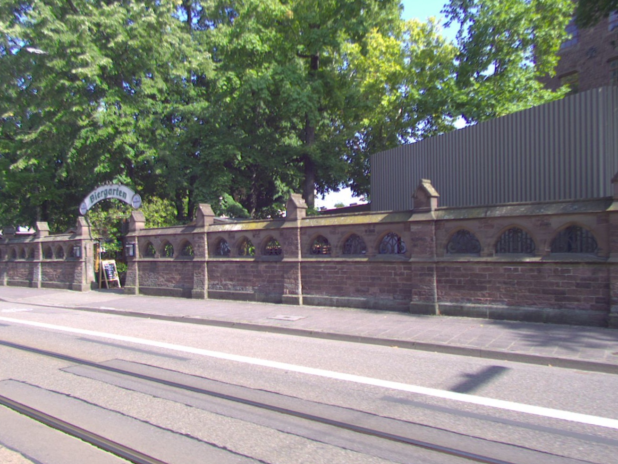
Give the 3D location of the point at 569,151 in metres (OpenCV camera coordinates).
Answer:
(5.51, -1.65, 10.63)

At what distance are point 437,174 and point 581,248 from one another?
14.2 ft

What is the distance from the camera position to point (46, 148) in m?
24.9

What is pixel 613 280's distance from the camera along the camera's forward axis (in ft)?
27.9

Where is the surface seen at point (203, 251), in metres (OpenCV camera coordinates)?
(-3.23, 0.58, 14.09)

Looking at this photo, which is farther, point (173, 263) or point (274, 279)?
point (173, 263)

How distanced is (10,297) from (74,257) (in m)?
2.74

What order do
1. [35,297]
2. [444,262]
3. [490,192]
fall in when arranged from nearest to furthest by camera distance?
1. [444,262]
2. [490,192]
3. [35,297]

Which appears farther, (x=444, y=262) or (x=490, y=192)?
(x=490, y=192)

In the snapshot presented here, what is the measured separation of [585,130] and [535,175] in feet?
4.25

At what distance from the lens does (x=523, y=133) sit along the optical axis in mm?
11474

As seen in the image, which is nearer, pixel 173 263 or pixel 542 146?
pixel 542 146

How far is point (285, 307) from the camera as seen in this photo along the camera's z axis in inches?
461

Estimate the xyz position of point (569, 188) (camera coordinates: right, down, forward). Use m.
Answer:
(5.51, -0.89, 10.59)

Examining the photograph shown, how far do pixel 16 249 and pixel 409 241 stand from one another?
18.7 m

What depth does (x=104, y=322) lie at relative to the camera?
10417 mm

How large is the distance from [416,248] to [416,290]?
2208mm

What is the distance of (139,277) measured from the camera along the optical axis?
52.2ft

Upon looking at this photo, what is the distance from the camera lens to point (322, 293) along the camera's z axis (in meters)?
11.8

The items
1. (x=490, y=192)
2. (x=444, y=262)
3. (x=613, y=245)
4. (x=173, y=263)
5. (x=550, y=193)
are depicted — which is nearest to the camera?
(x=613, y=245)

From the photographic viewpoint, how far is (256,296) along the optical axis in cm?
1291

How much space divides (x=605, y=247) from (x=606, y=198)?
84cm

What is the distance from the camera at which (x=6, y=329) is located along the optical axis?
9.13m
